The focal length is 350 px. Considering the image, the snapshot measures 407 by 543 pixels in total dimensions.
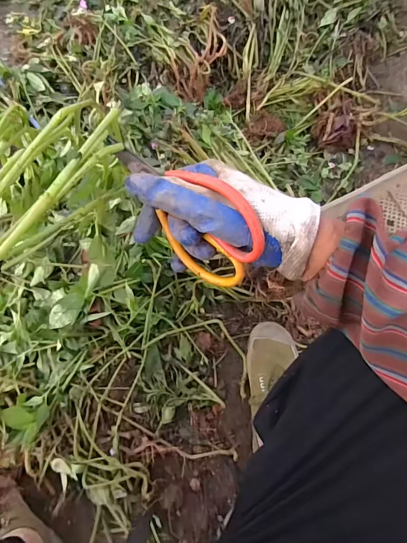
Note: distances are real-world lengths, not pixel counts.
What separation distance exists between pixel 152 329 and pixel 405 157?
0.726 meters

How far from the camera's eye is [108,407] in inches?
24.45

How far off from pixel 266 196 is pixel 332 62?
2.756 feet

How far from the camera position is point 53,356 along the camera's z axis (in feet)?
2.015

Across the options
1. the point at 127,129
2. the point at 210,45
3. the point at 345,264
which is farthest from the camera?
the point at 210,45

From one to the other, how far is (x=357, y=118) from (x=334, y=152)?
0.288 feet

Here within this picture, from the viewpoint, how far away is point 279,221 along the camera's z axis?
23.8 cm

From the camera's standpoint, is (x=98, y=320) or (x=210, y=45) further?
(x=210, y=45)

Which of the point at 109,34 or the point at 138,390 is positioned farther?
the point at 109,34

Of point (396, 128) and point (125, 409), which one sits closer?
point (125, 409)

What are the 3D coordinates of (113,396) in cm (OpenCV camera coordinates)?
(-15.7, 21.3, 62.4)

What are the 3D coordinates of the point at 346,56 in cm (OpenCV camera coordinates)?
(36.9, -55.5, 87.7)

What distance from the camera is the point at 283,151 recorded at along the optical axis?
0.812 m

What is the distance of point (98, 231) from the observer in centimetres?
38.4

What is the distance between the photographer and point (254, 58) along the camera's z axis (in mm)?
829

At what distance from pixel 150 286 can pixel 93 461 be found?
29.8 centimetres

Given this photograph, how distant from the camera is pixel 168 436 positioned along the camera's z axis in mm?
632

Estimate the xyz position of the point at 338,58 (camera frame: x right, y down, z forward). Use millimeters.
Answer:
(345, -547, 870)

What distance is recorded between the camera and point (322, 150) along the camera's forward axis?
0.826 metres

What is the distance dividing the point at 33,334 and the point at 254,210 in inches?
20.12

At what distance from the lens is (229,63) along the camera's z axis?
83.2cm

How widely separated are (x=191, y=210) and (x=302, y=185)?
63.0 cm

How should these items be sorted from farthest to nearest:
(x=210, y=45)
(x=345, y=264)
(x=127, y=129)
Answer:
(x=210, y=45)
(x=127, y=129)
(x=345, y=264)
